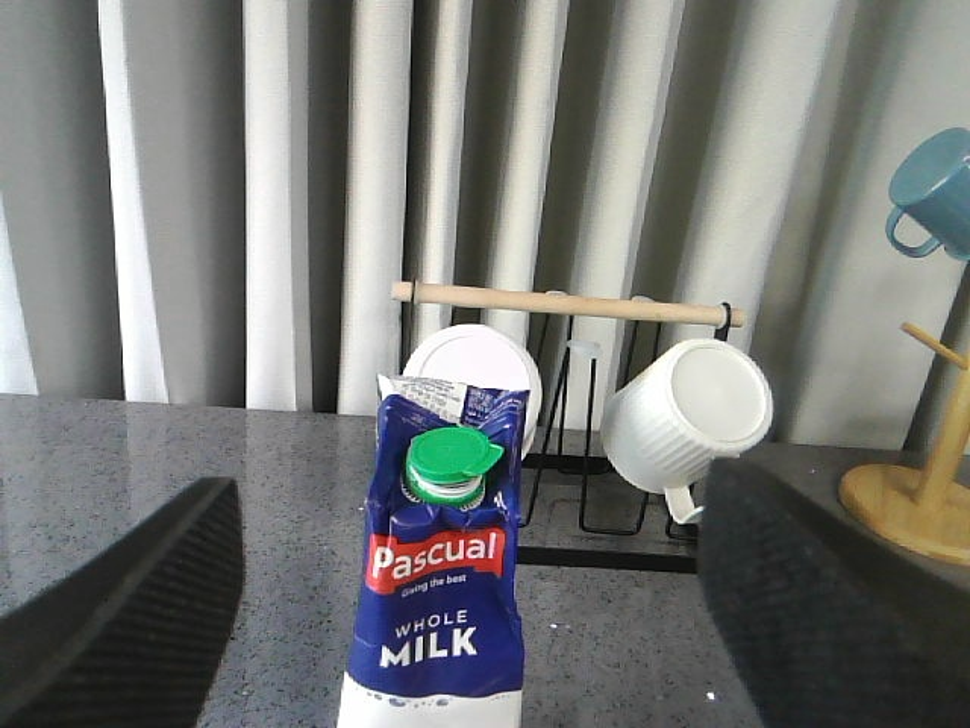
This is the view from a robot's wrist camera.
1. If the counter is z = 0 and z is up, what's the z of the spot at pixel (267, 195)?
~20.0 cm
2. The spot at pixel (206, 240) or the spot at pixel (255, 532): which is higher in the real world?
the spot at pixel (206, 240)
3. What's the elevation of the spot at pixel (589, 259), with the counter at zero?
~16.6 cm
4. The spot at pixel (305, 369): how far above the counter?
~4.2 cm
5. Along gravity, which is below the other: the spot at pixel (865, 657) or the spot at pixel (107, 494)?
the spot at pixel (107, 494)
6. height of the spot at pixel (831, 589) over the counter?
~28.3 cm
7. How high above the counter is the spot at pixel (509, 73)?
~31.3 cm
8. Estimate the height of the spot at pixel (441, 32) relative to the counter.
~33.8 cm
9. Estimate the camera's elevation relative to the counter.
~33.1 cm
